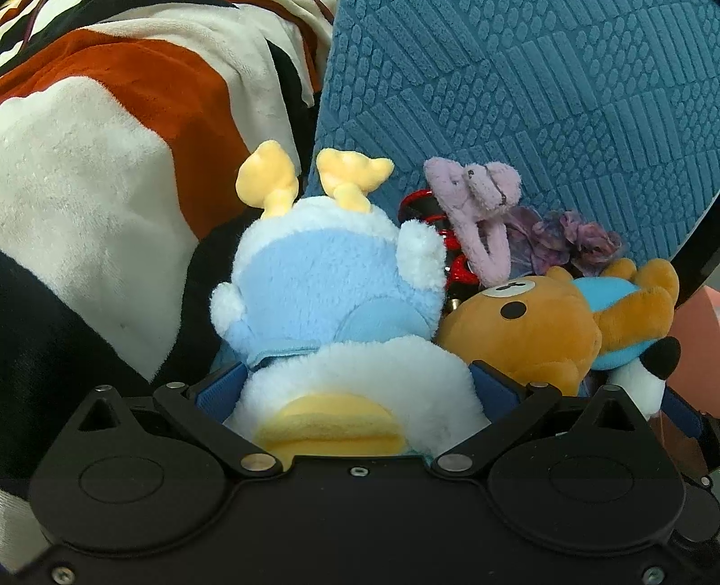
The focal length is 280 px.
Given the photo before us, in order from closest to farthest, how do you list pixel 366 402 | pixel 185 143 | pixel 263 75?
pixel 366 402 → pixel 185 143 → pixel 263 75

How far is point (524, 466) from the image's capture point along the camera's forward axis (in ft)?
0.157

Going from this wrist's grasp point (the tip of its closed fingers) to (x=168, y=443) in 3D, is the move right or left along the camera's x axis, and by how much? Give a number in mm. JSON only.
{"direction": "left", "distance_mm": 48}

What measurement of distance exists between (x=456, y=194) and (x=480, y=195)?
0.026m

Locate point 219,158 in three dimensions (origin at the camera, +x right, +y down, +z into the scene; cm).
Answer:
(-11.2, -11.7, 19.1)

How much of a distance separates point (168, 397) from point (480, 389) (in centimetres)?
12.1

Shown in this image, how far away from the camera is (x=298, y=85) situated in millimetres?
286

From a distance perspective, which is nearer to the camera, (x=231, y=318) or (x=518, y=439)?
(x=518, y=439)

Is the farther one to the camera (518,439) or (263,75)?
(263,75)

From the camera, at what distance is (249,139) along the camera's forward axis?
0.228 metres

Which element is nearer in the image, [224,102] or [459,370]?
[459,370]

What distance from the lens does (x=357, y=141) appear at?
25.3cm

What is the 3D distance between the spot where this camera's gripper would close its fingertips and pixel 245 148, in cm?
22.7

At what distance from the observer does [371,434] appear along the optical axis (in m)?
0.094

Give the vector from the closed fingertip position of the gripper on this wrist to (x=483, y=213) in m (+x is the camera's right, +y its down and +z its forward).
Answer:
(0.105, -0.105, 0.075)

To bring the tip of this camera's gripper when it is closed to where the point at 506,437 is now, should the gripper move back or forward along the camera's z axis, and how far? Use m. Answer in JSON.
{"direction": "back", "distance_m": 0.071}

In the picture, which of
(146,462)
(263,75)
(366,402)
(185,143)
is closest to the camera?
(146,462)

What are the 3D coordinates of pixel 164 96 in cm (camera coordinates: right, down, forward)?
(-13.5, -14.3, 12.2)

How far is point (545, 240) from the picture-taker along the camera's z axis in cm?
22.9

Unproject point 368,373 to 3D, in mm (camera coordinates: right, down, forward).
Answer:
(5, 29, 106)

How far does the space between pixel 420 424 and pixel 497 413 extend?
3.2cm

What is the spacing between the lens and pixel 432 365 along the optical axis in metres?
0.112

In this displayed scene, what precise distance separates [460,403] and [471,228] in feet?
0.518

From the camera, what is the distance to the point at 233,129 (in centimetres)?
20.3

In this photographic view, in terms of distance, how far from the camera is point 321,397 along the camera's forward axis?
101mm

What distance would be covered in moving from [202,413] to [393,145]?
27.1 centimetres

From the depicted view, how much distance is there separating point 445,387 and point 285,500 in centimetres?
8.1
